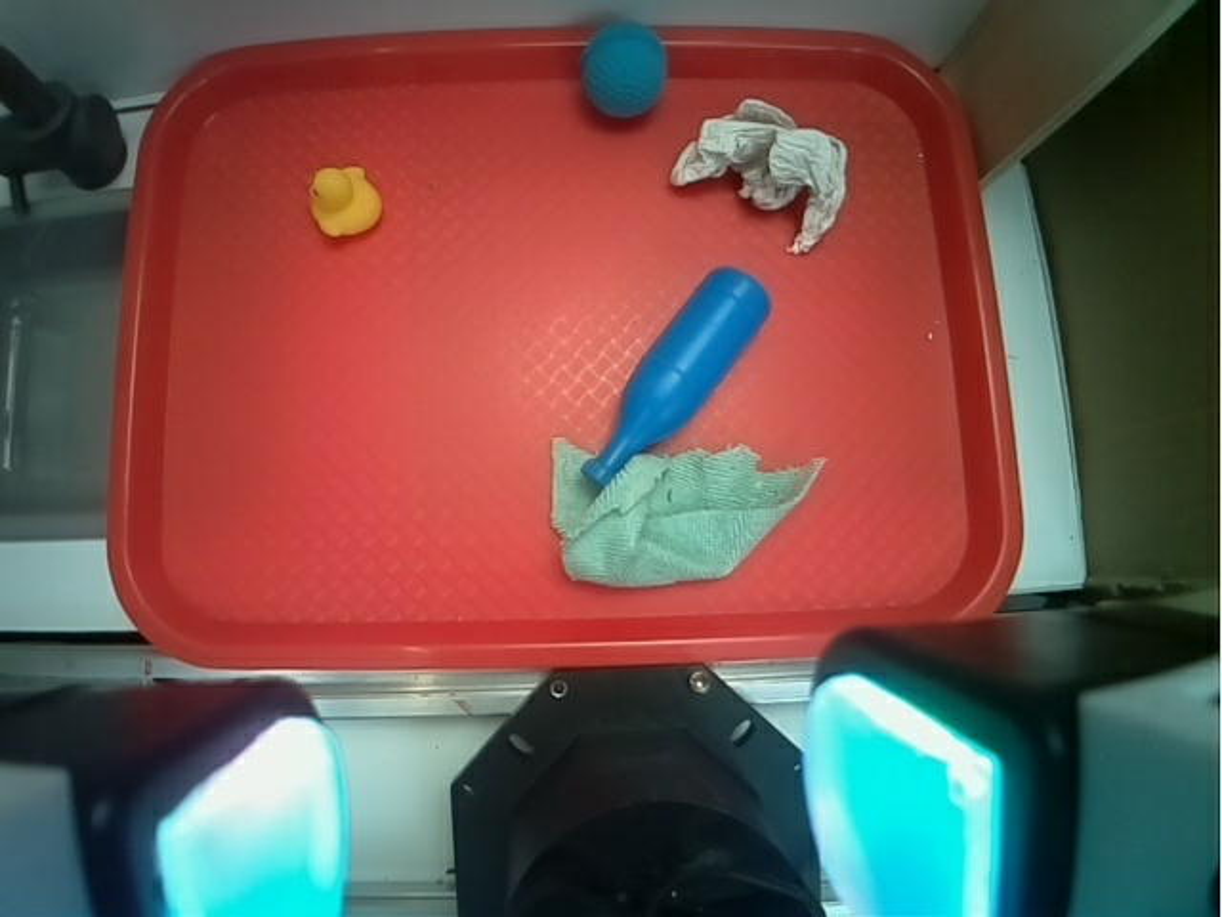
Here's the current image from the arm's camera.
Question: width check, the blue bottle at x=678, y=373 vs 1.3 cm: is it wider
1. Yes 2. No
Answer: 1. Yes

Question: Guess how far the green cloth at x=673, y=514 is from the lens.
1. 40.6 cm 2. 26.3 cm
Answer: 2. 26.3 cm

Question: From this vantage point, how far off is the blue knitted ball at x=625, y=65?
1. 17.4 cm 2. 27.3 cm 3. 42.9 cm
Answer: 2. 27.3 cm

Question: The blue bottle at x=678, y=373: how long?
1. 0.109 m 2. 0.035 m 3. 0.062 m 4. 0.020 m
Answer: 1. 0.109 m

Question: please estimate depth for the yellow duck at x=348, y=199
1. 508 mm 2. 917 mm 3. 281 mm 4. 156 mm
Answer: 3. 281 mm

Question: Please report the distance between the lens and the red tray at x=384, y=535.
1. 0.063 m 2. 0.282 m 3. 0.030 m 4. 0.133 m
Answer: 2. 0.282 m

